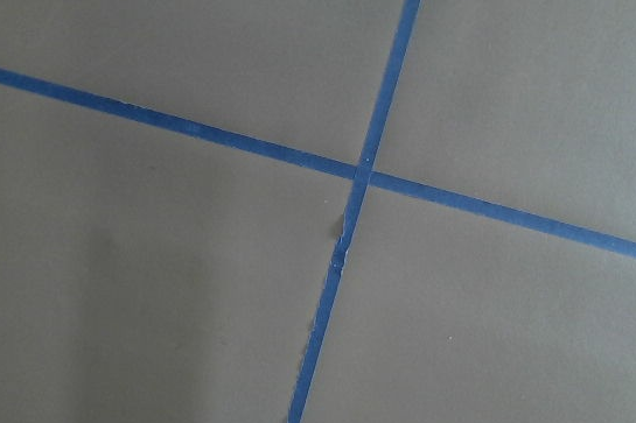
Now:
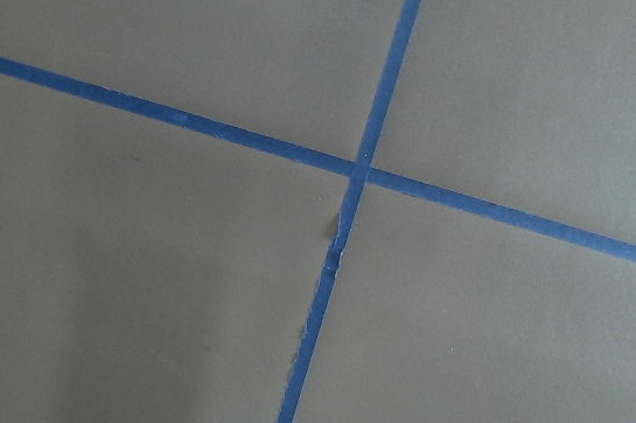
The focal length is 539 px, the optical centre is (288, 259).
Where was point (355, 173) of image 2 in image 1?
[358, 176]
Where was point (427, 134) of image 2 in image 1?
[425, 138]
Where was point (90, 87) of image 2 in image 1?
[108, 102]
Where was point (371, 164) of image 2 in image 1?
[373, 168]
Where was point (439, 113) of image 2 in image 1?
[435, 118]
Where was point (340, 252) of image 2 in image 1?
[345, 250]
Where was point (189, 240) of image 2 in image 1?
[205, 242]
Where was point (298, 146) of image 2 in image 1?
[304, 152]
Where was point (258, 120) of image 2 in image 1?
[266, 129]
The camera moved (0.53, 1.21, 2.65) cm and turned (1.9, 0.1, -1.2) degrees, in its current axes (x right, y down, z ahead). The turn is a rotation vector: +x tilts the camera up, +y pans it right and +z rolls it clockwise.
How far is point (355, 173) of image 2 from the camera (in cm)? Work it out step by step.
Same point in image 1: (358, 176)
Lens distortion: small
Without the rotation = (358, 176) rotated by (-1.9, -0.1, 1.2) degrees = (358, 196)
Shift in y = 196 - 173 = 23 px
Pixels from centre = 196 - 259 = -63 px
Depth = (focal length * move down - pixels from centre * move ahead) / shift = (539 * 1.21 - (-63) * 2.65) / 23 = (652.19 - (-166.95)) / 23 = 819.14 / 23 = 35.6 cm
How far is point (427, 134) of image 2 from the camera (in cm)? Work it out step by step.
Same point in image 1: (425, 138)
Lens distortion: small
Without the rotation = (425, 138) rotated by (-1.9, -0.1, 1.2) degrees = (425, 160)
Shift in y = 160 - 134 = 26 px
Pixels from centre = 160 - 259 = -99 px
Depth = (focal length * move down - pixels from centre * move ahead) / shift = (539 * 1.21 - (-99) * 2.65) / 26 = (652.19 - (-262.35)) / 26 = 914.54 / 26 = 35.2 cm
